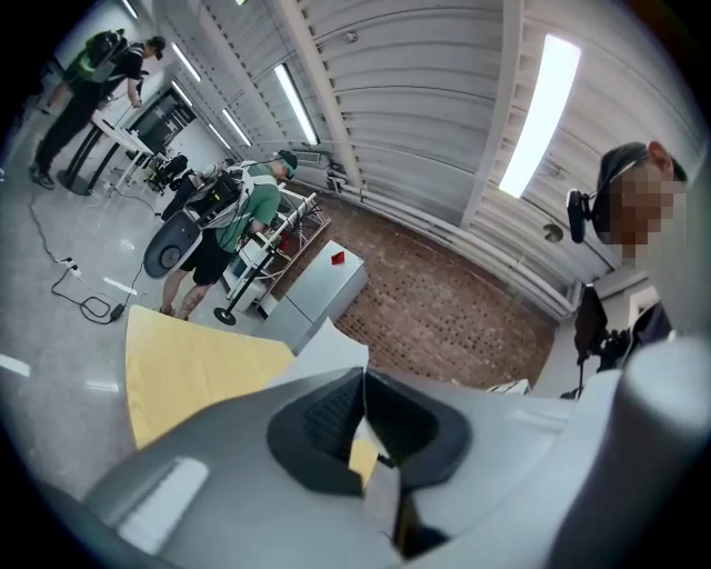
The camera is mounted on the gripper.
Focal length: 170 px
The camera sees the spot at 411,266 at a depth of 2237 millimeters.
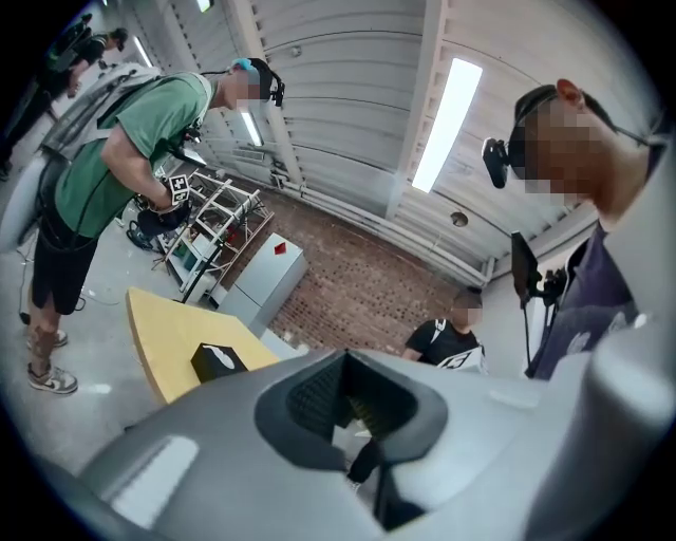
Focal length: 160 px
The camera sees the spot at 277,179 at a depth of 2705 millimeters.
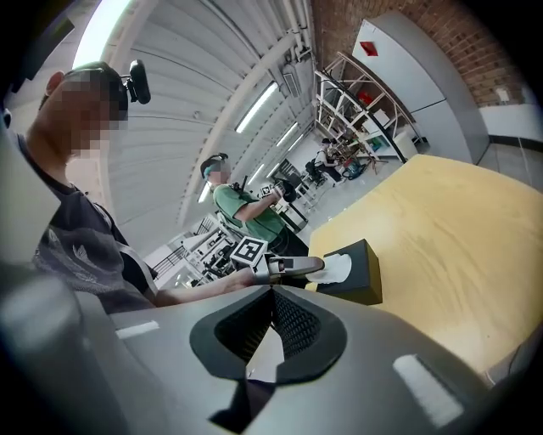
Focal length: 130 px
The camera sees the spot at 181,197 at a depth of 2994 millimeters.
